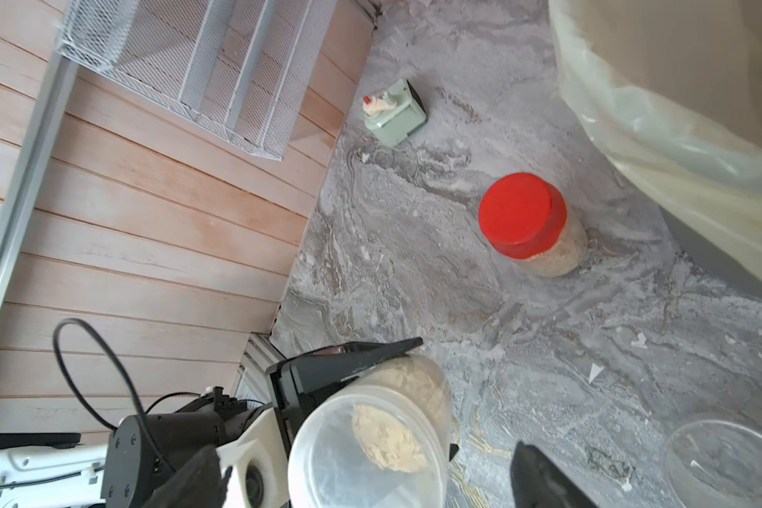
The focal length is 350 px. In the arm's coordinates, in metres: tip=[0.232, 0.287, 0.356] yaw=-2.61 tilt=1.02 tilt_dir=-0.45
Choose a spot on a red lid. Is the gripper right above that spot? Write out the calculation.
Red lid: at (522, 211)
Where the gripper would land: (615, 415)
Error right in the picture ≈ -0.018 m
Error up in the picture ≈ 0.158 m
Picture right, in the arm's axes = (cos(yaw), sin(yaw)) = (cos(-2.61), sin(-2.61)) = (-0.862, -0.507)
Picture up, in the arm's axes = (-sin(yaw), cos(yaw)) = (0.507, -0.862)
Move = error right × picture right + error up × picture up = -0.018 × (-0.862, -0.507) + 0.158 × (0.507, -0.862) = (0.096, -0.127) m
New position = tip + move = (0.232, 0.287) + (0.096, -0.127) = (0.328, 0.160) m
Distance to move = √(0.096² + (-0.127)²) = 0.159 m
Lined up (within 0.02 m)? 0.159 ≥ 0.02, so no
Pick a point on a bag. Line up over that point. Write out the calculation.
Bag: at (707, 52)
Where the gripper would land: (615, 415)
Error right in the picture ≈ 0.112 m
Error up in the picture ≈ 0.204 m
Picture right, in the arm's axes = (cos(yaw), sin(yaw)) = (cos(-2.61), sin(-2.61)) = (-0.862, -0.507)
Picture up, in the arm's axes = (-sin(yaw), cos(yaw)) = (0.507, -0.862)
Move = error right × picture right + error up × picture up = 0.112 × (-0.862, -0.507) + 0.204 × (0.507, -0.862) = (0.007, -0.233) m
New position = tip + move = (0.232, 0.287) + (0.007, -0.233) = (0.239, 0.054) m
Distance to move = √(0.007² + (-0.233)²) = 0.233 m
Lined up before moving (within 0.02 m)? 0.233 ≥ 0.02, so no
